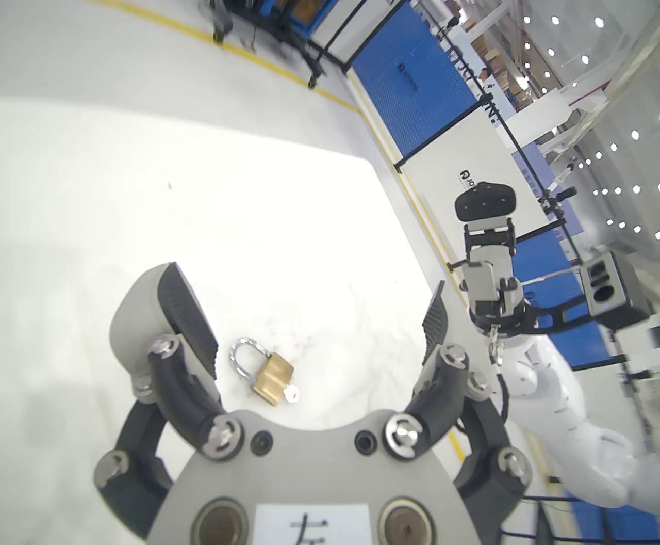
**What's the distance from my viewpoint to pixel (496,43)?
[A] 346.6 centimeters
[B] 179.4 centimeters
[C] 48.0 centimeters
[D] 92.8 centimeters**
[A]

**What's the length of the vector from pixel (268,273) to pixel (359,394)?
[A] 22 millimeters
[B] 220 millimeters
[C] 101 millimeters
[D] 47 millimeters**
[B]

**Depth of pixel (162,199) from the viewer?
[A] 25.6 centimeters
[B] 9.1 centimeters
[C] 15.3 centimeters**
[A]

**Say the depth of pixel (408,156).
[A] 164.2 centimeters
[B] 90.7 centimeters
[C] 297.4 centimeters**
[C]

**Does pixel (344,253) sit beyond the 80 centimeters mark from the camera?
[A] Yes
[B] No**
[B]

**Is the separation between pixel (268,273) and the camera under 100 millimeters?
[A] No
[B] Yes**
[A]

